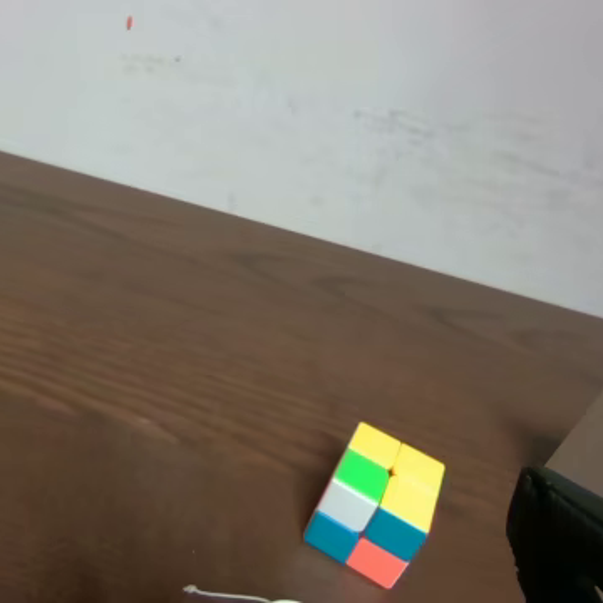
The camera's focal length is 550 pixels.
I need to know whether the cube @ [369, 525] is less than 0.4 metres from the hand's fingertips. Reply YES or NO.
YES
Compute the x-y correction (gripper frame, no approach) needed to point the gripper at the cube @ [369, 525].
right: 0.062 metres, down: 0.138 metres
